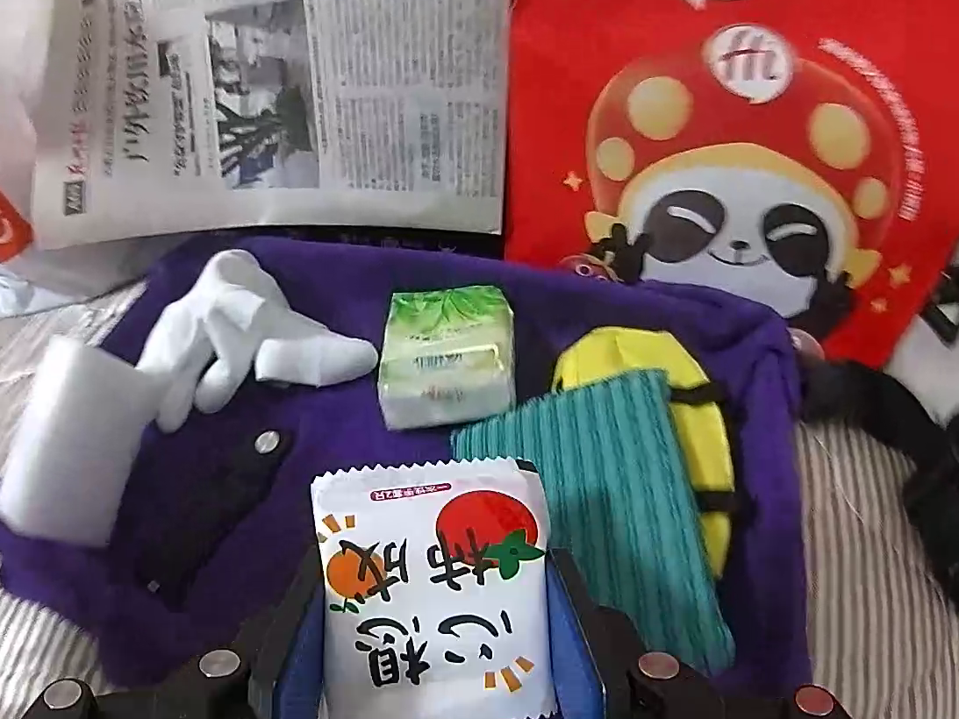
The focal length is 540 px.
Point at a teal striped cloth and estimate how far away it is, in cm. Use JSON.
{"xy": [605, 450], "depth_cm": 17.7}
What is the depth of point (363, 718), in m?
0.096
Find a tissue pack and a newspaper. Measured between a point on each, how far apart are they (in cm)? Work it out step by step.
Tissue pack: pixel (450, 352), depth ≈ 23.2 cm
Newspaper: pixel (289, 51), depth ≈ 20.8 cm
Gap across the image ≈ 16.8 cm
Depth gap = 23.2 - 20.8 = 2.4 cm
Straight-line distance = sqrt(gap across the image^2 + depth gap^2) = sqrt(16.8^2 + 2.4^2) = 17.0 cm
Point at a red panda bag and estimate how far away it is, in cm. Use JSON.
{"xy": [767, 43], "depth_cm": 14.3}
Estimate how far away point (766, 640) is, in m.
0.151
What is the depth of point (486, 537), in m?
0.113
